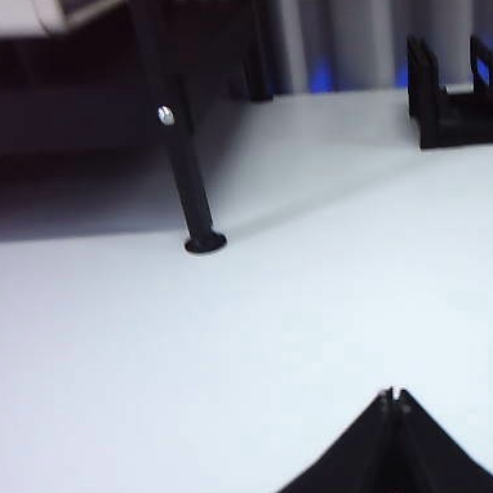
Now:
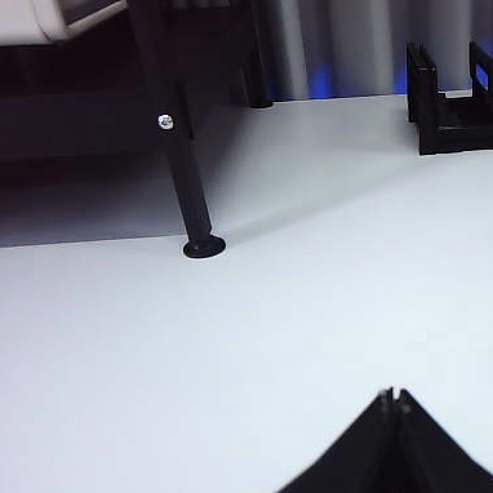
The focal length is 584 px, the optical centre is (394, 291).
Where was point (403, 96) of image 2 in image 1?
[404, 90]
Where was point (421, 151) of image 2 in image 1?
[422, 146]
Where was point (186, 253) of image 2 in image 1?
[187, 249]
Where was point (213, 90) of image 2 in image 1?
[213, 85]
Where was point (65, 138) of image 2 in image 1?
[65, 133]
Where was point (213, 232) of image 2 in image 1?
[214, 228]
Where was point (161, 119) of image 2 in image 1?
[161, 112]
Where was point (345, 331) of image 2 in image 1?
[346, 326]
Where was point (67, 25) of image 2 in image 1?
[67, 16]
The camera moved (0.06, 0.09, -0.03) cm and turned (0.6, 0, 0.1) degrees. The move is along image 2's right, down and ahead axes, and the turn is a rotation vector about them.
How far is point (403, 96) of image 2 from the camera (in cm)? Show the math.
In image 1: (404, 90)
Lens distortion: small
Corrected for the turn = (404, 90) rotated by (-0.6, 0, -0.1) degrees = (404, 97)
Disparity in x = 404 - 403 = 1 px, too small to triangulate
Depth by eye ≈ 72.0 cm
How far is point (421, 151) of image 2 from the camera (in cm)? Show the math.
In image 1: (422, 146)
Lens distortion: small
Corrected for the turn = (422, 146) rotated by (-0.6, 0, -0.1) degrees = (422, 152)
Disparity in x = 422 - 421 = 1 px, too small to triangulate
Depth by eye ≈ 55.3 cm
